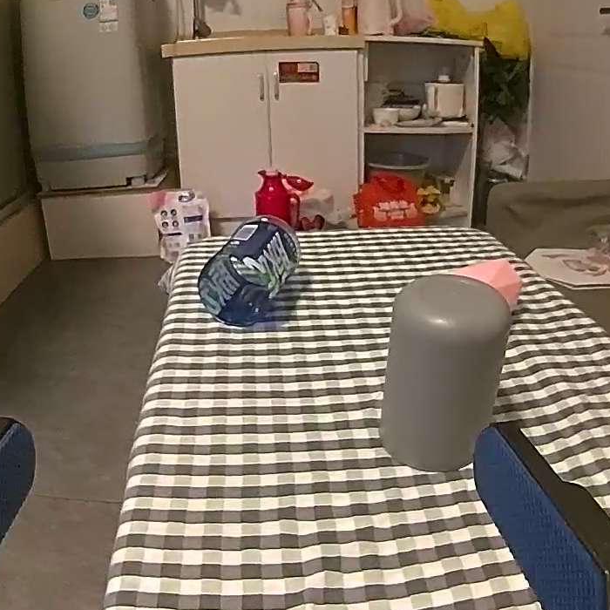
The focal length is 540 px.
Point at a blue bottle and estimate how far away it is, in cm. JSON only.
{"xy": [240, 282], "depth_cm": 45.6}
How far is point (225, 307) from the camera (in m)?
0.478
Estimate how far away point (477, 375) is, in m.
0.268
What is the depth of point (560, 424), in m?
0.312
